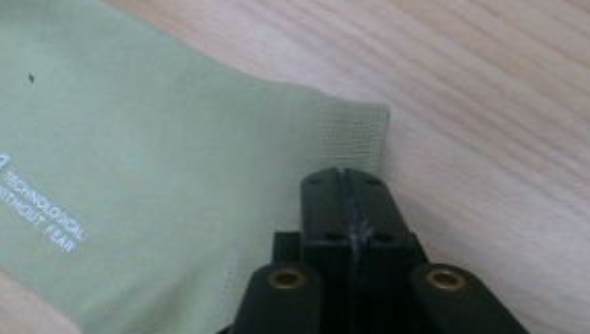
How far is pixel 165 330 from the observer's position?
0.096 meters

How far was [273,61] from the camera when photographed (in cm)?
13.4

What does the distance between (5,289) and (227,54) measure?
90mm

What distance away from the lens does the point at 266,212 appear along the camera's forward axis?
10.2 centimetres

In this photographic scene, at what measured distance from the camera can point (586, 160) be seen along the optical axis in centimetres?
11.9

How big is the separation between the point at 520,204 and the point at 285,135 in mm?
63

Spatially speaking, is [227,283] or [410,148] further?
[410,148]

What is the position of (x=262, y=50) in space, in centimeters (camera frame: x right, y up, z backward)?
(-1.0, 3.4, -13.5)

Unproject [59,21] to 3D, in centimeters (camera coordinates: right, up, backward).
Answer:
(-7.3, 4.5, -14.0)

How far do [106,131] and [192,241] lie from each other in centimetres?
5.0

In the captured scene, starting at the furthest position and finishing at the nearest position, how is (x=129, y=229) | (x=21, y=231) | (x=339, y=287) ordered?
1. (x=21, y=231)
2. (x=129, y=229)
3. (x=339, y=287)

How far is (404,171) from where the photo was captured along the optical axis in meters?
0.121

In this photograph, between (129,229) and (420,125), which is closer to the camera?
(129,229)

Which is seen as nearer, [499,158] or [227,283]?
[227,283]

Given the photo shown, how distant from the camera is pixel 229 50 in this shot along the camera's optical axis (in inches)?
5.36

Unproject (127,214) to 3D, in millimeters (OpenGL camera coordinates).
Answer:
(-38, -11, -103)

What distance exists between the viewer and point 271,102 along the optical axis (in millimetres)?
129

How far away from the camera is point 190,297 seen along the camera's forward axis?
97 mm

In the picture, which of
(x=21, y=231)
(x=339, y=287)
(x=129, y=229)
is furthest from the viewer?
(x=21, y=231)

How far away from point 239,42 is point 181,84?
0.021 m

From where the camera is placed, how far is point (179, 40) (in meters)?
0.138

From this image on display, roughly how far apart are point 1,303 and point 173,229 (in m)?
0.058

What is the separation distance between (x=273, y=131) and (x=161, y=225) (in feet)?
0.120
